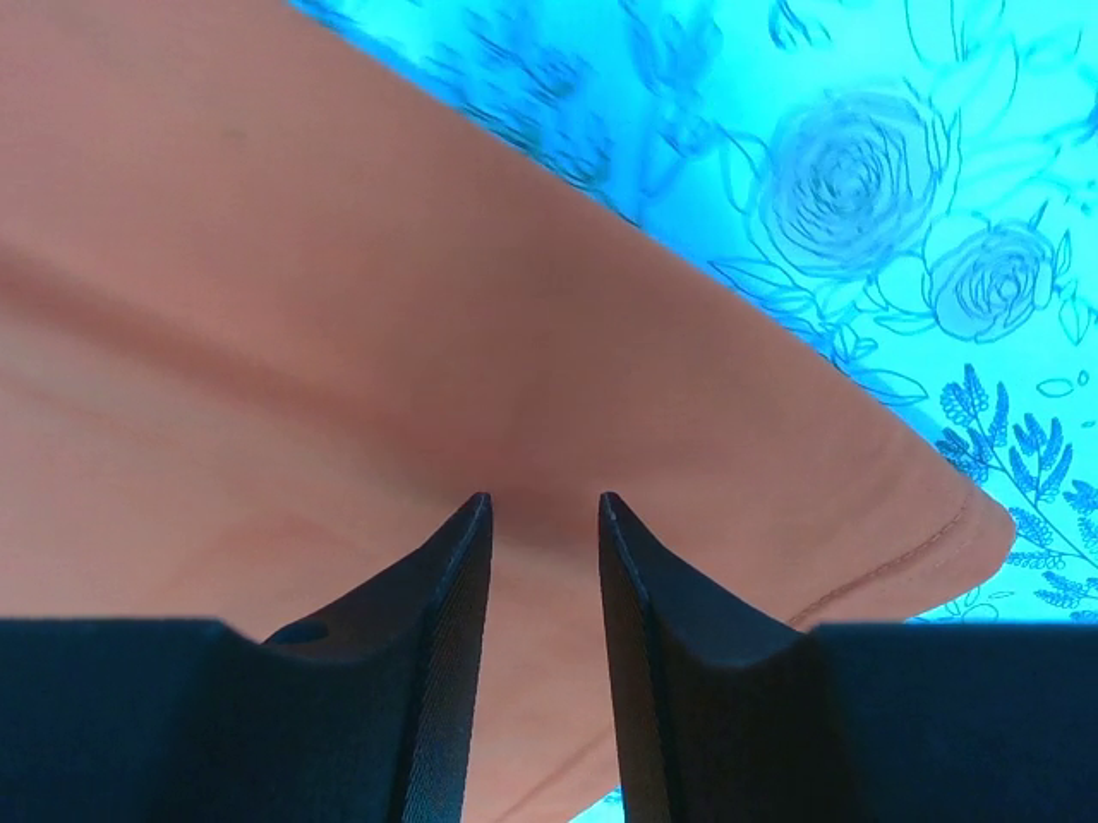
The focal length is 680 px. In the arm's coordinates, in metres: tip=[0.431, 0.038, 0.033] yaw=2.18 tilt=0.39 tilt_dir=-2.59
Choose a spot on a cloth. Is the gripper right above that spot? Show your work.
Cloth: pixel (306, 312)
Going straight down, the gripper lands at: (542, 460)
Gap right in the image ≈ -0.052 m
Gap up in the image ≈ 0.039 m
Image right, in the arm's axes = (cos(yaw), sin(yaw)) = (cos(2.18), sin(2.18)) = (-0.572, 0.820)
Image up, in the arm's axes = (-sin(yaw), cos(yaw)) = (-0.820, -0.572)
Move = gap right × image right + gap up × image up = -0.052 × (-0.572, 0.820) + 0.039 × (-0.820, -0.572) = (-0.002, -0.065) m
Target = tip + move = (0.431, 0.038) + (-0.002, -0.065) = (0.429, -0.027) m
Length of the move = √((-0.002)² + (-0.065)²) = 0.065 m
Lined up (within 0.02 m)? 0.065 ≥ 0.02, so no
